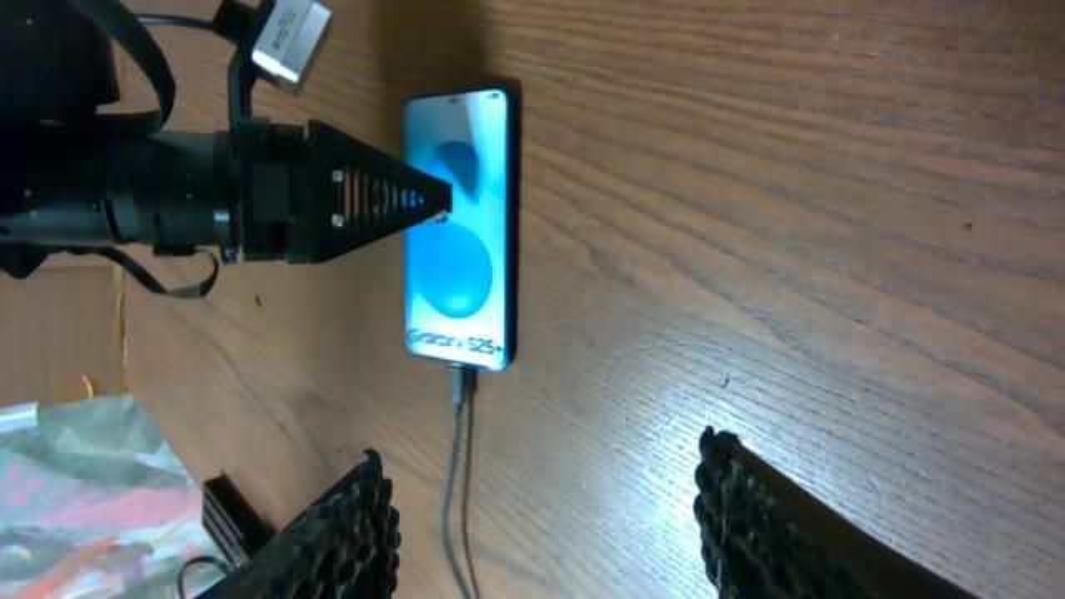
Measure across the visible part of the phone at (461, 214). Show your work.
Actual size ≈ 15.7 cm
Edges: (461, 92), (461, 363)
Size in the image = 363 - 92 = 271 px
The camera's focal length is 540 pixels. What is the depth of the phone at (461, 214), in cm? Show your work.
Depth = focal length * actual size / size in the image = 540 * 15.7 / 271 = 31.3 cm
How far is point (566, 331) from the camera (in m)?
0.287
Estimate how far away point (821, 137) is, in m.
0.203
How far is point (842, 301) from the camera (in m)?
0.203
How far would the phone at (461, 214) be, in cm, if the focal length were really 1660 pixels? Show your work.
Depth = focal length * actual size / size in the image = 1660 * 15.7 / 271 = 96.2 cm
